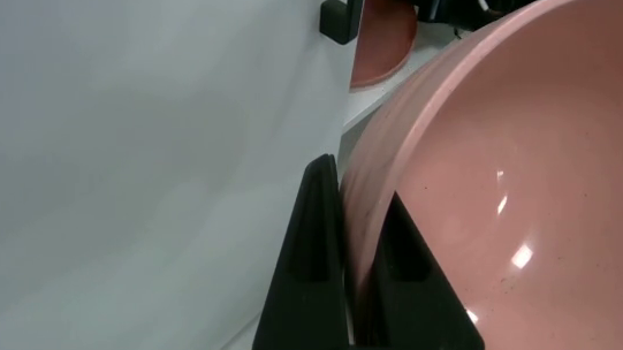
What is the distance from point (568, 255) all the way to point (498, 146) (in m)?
0.061

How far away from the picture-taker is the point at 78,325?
0.212m

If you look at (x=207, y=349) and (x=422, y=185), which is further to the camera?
(x=207, y=349)

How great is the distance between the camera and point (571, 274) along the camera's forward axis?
0.545ft

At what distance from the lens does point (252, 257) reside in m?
0.363

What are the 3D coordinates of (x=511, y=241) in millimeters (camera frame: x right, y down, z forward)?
(94, 31, 173)

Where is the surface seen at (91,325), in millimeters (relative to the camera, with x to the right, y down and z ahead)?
(-132, 90, 222)

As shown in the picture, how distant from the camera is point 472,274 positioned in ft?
0.558

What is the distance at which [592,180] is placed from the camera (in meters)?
0.163

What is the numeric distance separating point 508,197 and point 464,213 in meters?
0.024

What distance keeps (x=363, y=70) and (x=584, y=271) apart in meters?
0.324

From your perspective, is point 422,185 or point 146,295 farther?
point 146,295

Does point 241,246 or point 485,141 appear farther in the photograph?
point 241,246

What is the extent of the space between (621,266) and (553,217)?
33 millimetres

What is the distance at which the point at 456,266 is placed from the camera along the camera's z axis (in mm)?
168

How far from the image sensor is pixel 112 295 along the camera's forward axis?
8.65 inches

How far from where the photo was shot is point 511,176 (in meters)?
0.170

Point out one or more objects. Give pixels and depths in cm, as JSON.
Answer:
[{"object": "bowl", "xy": [526, 176], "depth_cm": 17.0}]
